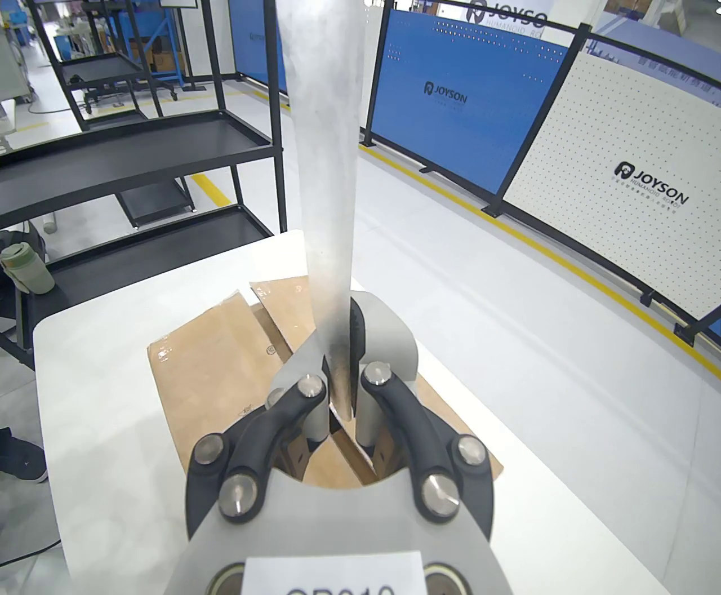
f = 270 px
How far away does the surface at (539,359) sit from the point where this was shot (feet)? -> 4.2 feet.
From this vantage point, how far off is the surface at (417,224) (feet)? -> 6.2 feet.
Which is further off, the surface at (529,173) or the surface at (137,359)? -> The surface at (529,173).
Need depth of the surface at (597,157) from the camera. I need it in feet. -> 5.0 feet.
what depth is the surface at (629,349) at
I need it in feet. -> 4.5 feet.
